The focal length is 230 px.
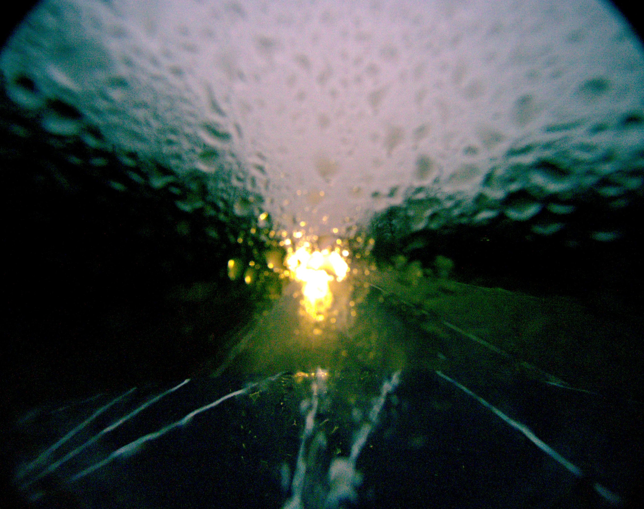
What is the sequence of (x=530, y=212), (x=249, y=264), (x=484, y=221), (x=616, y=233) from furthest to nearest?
(x=249, y=264), (x=484, y=221), (x=530, y=212), (x=616, y=233)

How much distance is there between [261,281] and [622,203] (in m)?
18.3

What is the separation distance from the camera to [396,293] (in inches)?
363

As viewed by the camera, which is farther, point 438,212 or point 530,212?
point 438,212

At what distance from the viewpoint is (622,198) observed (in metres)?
9.10

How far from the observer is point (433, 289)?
9.57 m

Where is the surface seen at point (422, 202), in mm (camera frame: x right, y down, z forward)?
(17823, -9702, 40519)

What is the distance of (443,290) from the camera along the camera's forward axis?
9.39 metres

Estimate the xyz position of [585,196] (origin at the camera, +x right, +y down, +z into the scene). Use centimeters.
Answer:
(1191, -274, 1028)

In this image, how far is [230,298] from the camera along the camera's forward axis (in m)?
8.97

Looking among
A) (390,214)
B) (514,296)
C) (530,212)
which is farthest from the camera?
(390,214)

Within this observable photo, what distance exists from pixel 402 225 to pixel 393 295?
41760 millimetres

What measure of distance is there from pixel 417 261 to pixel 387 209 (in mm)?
24918

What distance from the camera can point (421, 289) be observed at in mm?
9920

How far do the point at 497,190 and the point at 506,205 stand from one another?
42.7 ft

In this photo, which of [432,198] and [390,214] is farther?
[390,214]

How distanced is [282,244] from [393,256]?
33.0m

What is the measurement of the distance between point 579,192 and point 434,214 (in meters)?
26.0

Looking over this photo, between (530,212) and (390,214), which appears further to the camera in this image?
(390,214)

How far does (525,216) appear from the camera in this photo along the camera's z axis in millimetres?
13898

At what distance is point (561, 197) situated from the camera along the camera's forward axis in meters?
11.8

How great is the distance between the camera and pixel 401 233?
40.8 meters

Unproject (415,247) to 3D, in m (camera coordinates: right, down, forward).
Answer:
(11.25, -1.19, 27.57)
